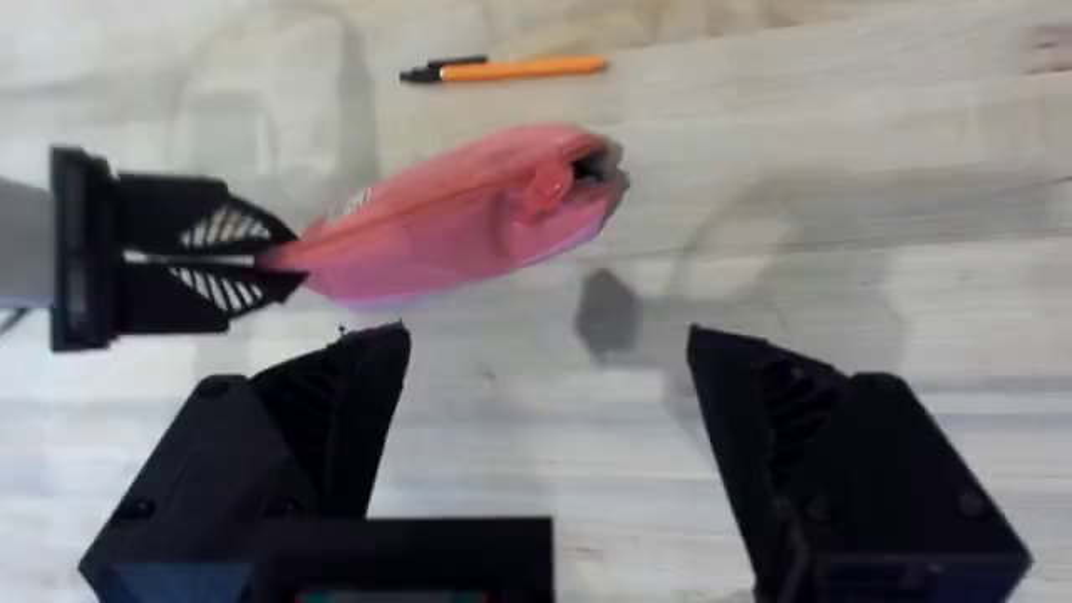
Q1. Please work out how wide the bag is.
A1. 7.5 cm

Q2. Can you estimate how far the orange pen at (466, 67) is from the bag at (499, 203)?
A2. 13.4 cm

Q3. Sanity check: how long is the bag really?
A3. 21.3 cm

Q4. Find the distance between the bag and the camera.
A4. 33.7 cm

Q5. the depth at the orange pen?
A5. 41.7 cm

